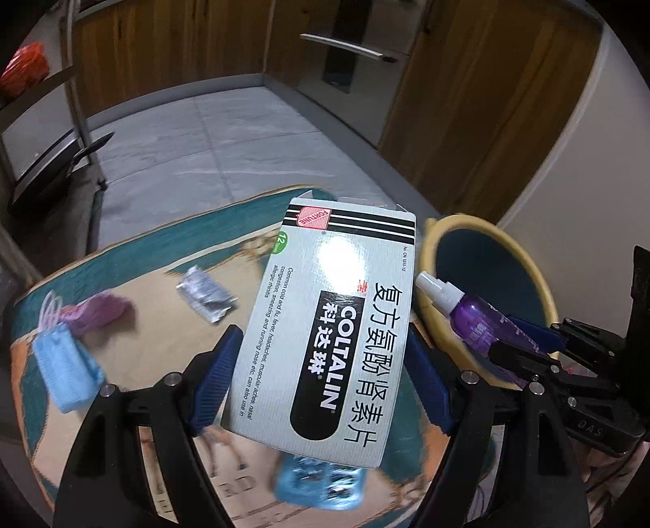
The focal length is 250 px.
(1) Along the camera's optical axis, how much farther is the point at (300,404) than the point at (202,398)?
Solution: That's about 0.9 inches.
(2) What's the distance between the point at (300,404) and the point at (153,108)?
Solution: Just about 61.7 inches.
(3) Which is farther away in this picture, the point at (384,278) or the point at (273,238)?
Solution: The point at (273,238) lies farther out.
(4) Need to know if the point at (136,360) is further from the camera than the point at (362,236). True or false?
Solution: true
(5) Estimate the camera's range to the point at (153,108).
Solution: Its depth is about 37.0 inches.
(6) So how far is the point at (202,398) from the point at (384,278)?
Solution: approx 3.5 inches
